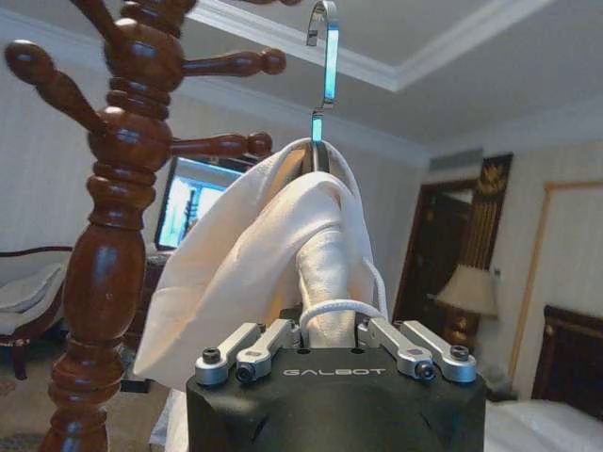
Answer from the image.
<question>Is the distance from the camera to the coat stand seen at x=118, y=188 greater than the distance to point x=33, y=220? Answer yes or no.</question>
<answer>No.</answer>
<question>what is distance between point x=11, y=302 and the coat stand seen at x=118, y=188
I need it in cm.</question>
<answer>266.0</answer>
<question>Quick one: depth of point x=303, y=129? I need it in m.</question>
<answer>3.584</answer>
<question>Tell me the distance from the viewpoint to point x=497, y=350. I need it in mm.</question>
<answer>2609</answer>
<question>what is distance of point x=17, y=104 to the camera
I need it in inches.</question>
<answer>113.9</answer>
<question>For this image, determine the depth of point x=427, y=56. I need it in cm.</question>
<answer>235.8</answer>
